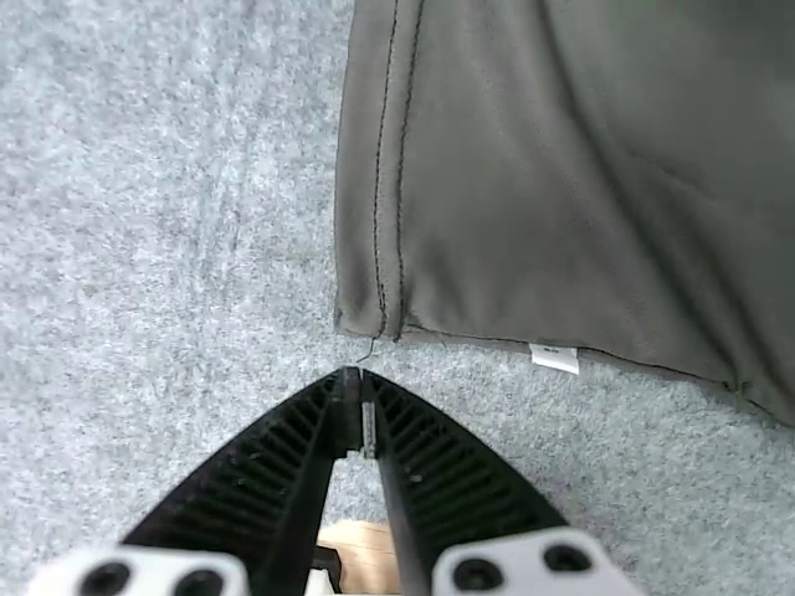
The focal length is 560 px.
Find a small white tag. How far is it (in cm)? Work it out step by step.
Location: (553, 360)
Endpoints: (531, 356), (577, 361)
Size in pixels = sqrt((577 - 531)**2 + (361 - 356)**2) = 46 px
Actual size ~ 1.6 cm
Distance from the camera = focal length * actual size / size in pixels = 560 * 1.6 / 46 = 19.5 cm
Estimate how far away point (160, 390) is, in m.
0.195
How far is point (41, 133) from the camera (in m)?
0.170
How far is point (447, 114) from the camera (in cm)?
16.8
